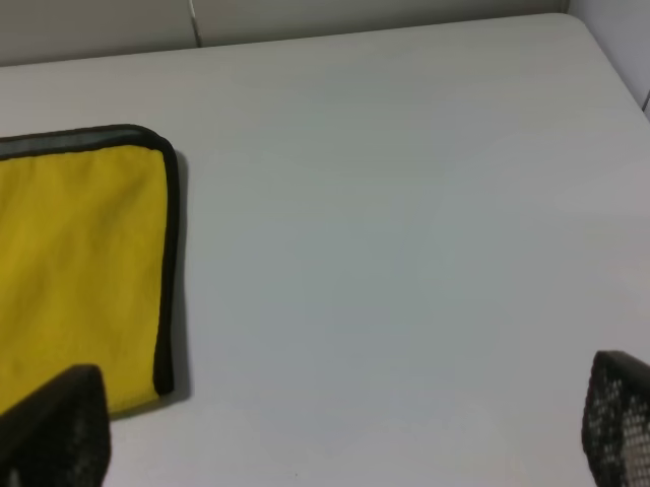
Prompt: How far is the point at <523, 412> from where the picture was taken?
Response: Approximately 36.9 centimetres.

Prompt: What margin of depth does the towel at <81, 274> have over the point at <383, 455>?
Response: Roughly 7.6 centimetres farther from the camera.

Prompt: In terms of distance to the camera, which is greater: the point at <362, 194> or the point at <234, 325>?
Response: The point at <362, 194> is further away.

